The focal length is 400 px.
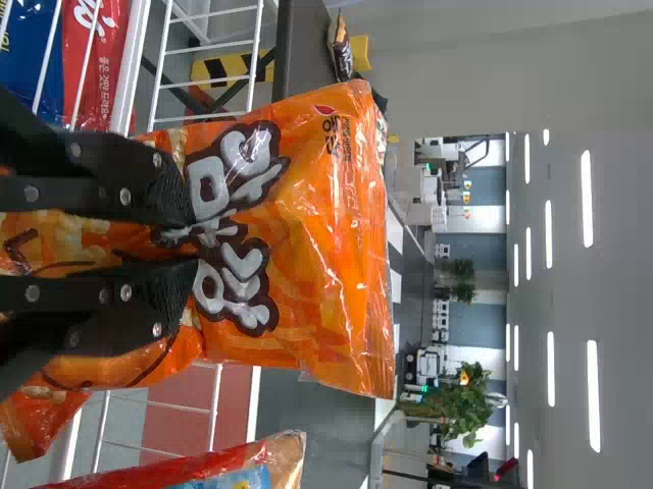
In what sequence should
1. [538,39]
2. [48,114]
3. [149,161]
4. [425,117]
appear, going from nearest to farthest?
[149,161] → [48,114] → [538,39] → [425,117]

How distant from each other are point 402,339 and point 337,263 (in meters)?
7.037

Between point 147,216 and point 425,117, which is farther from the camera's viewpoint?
point 425,117

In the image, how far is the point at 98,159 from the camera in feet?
0.405

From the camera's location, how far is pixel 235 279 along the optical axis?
0.170 meters

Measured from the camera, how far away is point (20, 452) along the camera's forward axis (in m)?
0.192

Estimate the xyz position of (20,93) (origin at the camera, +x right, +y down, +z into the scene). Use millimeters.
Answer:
(-197, -95, 253)

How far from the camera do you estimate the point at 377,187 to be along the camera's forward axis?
0.620ft

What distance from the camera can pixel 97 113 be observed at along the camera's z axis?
0.283 meters

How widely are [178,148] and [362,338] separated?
125mm

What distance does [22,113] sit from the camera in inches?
4.09

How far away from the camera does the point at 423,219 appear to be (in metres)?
7.285

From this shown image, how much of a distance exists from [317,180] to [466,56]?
5.128 feet

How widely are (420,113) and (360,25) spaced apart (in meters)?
0.499

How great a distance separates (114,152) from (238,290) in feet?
0.237

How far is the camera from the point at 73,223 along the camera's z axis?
169 millimetres

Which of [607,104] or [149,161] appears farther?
[607,104]

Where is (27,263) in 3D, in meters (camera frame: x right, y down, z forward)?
(-0.128, 0.009, 0.167)

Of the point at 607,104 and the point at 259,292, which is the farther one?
the point at 607,104

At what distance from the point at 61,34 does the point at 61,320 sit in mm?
247

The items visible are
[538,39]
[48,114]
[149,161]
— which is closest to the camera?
[149,161]

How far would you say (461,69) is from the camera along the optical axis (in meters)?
1.545

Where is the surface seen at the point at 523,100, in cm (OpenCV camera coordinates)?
(81.4, -60.1, 168.5)
